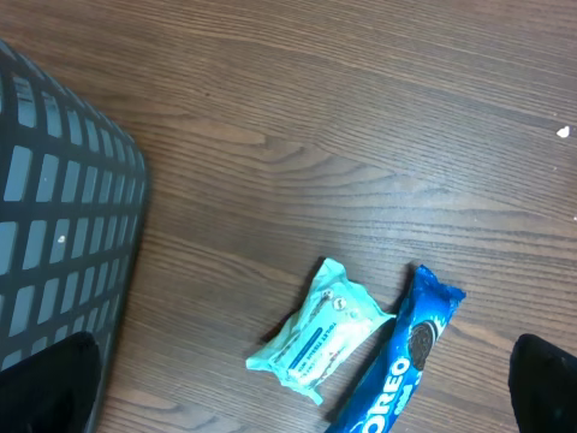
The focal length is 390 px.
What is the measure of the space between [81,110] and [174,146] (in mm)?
149

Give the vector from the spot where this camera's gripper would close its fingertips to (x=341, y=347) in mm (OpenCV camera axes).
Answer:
(46, 84, 255)

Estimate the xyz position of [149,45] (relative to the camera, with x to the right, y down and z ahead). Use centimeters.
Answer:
(-14.1, -17.4, 39.9)

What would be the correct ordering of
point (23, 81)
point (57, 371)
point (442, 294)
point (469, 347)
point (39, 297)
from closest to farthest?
point (57, 371) < point (23, 81) < point (39, 297) < point (442, 294) < point (469, 347)

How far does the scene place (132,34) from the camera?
0.40 metres

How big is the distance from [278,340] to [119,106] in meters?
0.28

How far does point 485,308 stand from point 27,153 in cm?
39.2

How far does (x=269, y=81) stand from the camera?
0.39 m

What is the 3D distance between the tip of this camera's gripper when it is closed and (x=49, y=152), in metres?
0.19

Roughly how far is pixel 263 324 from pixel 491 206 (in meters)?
0.25

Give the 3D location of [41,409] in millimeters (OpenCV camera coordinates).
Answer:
(-46, 36, 74)

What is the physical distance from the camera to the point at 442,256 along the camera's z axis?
1.251 ft

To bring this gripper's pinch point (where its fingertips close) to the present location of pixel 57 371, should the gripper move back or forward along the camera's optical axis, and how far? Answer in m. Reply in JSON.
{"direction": "back", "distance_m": 0.018}

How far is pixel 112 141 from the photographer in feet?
0.95

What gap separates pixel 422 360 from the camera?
13.78 inches

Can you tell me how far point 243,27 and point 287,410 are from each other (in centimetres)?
39.0

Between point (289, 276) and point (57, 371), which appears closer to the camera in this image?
point (57, 371)

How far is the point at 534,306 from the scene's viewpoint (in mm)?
376

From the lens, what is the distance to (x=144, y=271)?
15.82 inches

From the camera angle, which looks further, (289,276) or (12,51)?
(289,276)

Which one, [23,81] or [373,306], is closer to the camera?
[23,81]

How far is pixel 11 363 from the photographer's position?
0.22m

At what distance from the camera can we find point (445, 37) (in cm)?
38.0

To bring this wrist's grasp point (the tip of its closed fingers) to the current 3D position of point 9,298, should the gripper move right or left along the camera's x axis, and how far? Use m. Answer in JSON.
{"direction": "left", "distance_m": 0.146}

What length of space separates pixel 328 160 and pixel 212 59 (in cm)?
15.6

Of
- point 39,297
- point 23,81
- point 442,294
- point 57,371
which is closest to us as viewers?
point 57,371

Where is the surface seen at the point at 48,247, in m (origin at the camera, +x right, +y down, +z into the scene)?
(-0.138, 0.018, 0.228)
